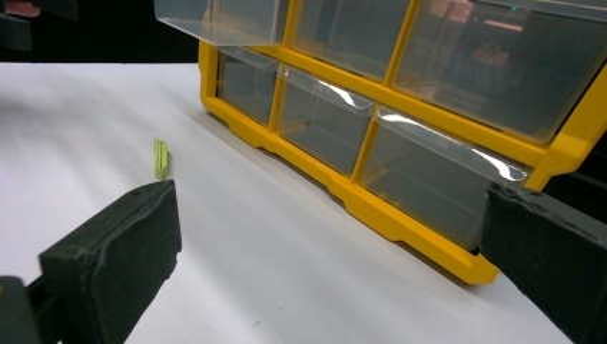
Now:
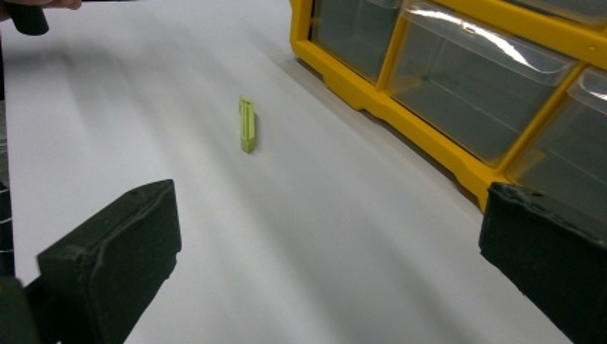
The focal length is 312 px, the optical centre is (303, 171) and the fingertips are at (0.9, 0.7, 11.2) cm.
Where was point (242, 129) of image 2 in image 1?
[156, 162]
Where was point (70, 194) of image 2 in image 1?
out of view
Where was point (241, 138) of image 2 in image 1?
[155, 168]
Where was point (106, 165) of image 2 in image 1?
[24, 192]
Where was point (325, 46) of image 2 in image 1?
[230, 101]
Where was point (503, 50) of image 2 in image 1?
[339, 96]
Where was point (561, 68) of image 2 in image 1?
[368, 105]
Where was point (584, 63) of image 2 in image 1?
[379, 102]
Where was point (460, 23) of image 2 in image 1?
[313, 80]
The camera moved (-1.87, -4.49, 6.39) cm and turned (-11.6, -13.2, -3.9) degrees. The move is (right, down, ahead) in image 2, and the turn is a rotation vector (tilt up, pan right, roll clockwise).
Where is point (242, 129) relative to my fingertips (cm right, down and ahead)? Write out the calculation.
Same point in image 1: (156, 162)
Lens distortion: small
With the camera's turn undone = (156, 162) rotated by (11.6, 13.2, 3.9) degrees = (237, 93)
Parallax in y = 93 - 129 = -36 px
Pixels from centre = 93 - 171 = -78 px
Depth = (focal length * move down - pixels from centre * move ahead) / parallax = (312 * (-4.49) - (-78) * 6.39) / (-36) = (-1400.88 - (-498.42)) / (-36) = -902.46 / (-36) = 25.1 cm
Right of the camera = (x - centre x) * depth / focal length = (242 - 303) * 25.1 / 312 = -4.9 cm
Down from the camera = (y - centre y) * depth / focal length = (129 - 171) * 25.1 / 312 = -3.4 cm
Offset = (right, down, depth) - fingertips = (-4.9, -3.4, 25.1) - (0.9, 0.7, 11.2) = (-5.8, -4.1, 13.9) cm
Between the fingers? no
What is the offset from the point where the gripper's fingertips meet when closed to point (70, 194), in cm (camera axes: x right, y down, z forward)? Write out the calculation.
Same point in image 1: out of view, so can't triangulate
Estimated depth ~ 19.2 cm
Right of the camera = (x - centre x) * depth / focal length = (70 - 303) * 19.2 / 312 = -14.3 cm
Down from the camera = (y - centre y) * depth / focal length = (194 - 171) * 19.2 / 312 = 1.4 cm
Offset = (right, down, depth) - fingertips = (-14.3, 1.4, 19.2) - (0.9, 0.7, 11.2) = (-15.2, 0.7, 8.0) cm
Between the fingers? no
